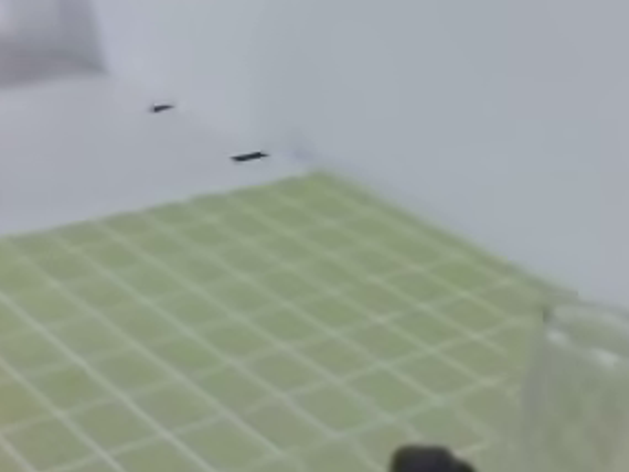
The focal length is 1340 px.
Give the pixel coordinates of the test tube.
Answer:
(583,459)

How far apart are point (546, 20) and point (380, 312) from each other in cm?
22.4

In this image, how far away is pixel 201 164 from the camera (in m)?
1.14

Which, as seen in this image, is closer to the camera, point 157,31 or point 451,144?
point 451,144

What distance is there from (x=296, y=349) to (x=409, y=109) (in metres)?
0.29

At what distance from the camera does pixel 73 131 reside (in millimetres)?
1190

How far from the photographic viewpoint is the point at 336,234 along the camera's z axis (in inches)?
38.91

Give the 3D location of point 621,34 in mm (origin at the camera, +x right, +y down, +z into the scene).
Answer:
(191, -126, 869)

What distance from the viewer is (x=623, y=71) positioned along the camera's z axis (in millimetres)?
872

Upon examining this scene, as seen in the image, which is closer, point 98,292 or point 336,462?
point 336,462

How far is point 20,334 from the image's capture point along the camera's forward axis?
0.79m

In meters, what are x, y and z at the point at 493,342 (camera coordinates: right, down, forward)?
(0.111, 0.067, 0.849)

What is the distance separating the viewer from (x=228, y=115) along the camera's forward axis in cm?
121.8

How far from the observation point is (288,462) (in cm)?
69.3

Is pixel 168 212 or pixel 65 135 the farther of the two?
pixel 65 135

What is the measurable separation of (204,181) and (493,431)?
1.364 ft

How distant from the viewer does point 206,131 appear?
4.017 ft

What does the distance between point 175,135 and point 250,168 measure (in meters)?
0.11
